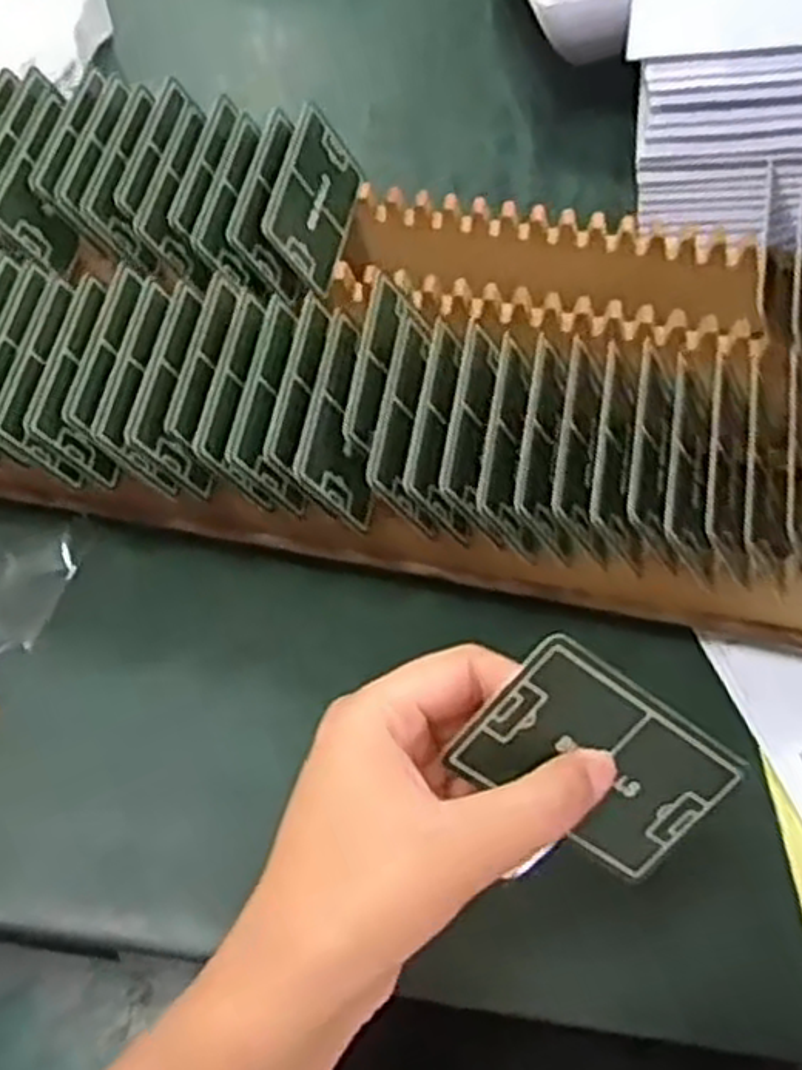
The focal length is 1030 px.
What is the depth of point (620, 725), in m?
0.31
